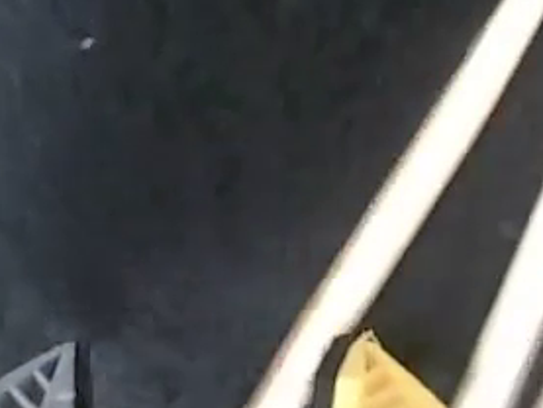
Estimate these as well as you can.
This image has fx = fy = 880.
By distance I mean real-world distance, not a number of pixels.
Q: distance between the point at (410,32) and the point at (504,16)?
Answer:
Roughly 1.3 cm in a straight line.
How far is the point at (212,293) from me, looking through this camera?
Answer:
The camera is 14.7 cm from the point at (212,293).
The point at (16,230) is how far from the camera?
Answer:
Depth: 14.7 cm.
